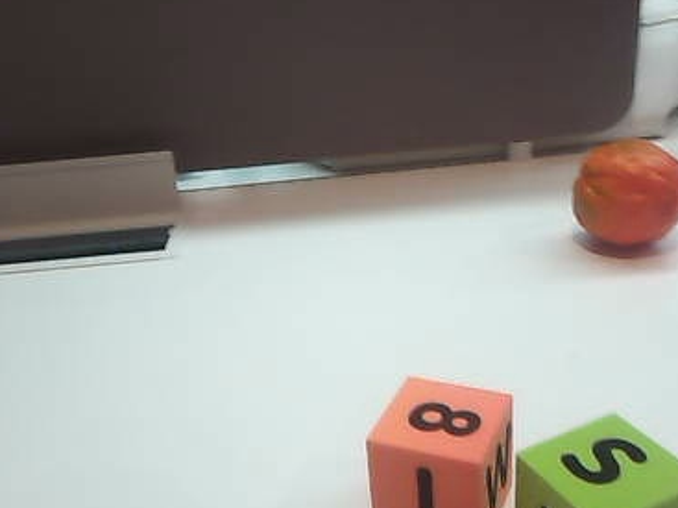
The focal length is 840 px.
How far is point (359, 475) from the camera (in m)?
0.409
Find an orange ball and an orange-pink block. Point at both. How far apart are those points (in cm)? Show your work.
Orange ball: pixel (629, 187), depth ≈ 56.5 cm
Orange-pink block: pixel (440, 442), depth ≈ 34.6 cm
Gap across the image ≈ 19.9 cm
Depth gap = 56.5 - 34.6 = 21.9 cm
Total distance = √(gap across the image² + depth gap²) = √(19.9² + 21.9²) = 29.6 cm
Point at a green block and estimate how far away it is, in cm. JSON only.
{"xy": [608, 507], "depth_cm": 30.6}
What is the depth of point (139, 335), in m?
0.555
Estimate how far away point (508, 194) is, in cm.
71.8
